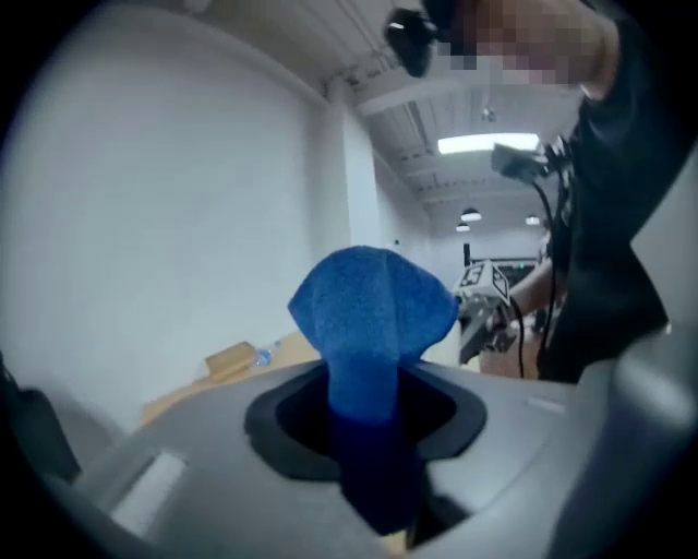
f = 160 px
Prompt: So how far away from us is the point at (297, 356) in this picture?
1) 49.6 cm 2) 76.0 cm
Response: 2) 76.0 cm

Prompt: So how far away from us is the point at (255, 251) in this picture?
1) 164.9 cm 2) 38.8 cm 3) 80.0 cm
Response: 3) 80.0 cm

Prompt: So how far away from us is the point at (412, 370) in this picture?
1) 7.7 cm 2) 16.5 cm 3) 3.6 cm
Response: 1) 7.7 cm

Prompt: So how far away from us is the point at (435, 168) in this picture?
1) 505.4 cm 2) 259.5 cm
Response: 2) 259.5 cm

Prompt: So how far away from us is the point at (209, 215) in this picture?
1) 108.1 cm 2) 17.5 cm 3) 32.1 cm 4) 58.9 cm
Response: 4) 58.9 cm

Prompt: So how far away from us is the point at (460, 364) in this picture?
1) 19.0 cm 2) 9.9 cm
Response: 1) 19.0 cm

